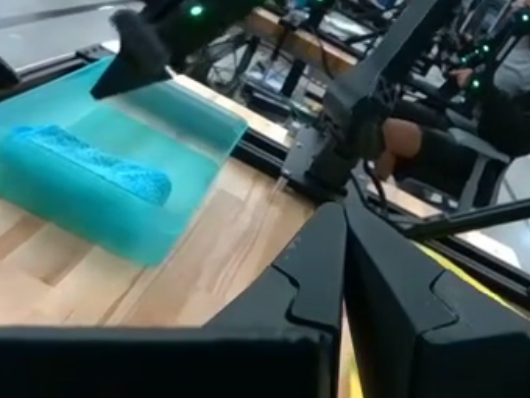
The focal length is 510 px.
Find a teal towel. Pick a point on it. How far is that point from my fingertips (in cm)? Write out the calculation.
Where the fingertips would meet: pixel (351, 231), depth ≈ 11.0 cm
Teal towel: pixel (136, 177), depth ≈ 46.5 cm
Forward = object depth − fingertip depth = 46.5 − 11.0 = 35.5 cm
Right of the fingertips ≈ -16.5 cm
Down from the fingertips ≈ 1.3 cm
Distance = √(forward² + right² + down²) = √(35.5² + (-16.5)² + 1.3²) = 39.2 cm
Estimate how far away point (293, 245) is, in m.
0.084
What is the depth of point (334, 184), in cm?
69.2
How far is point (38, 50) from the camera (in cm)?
265.3
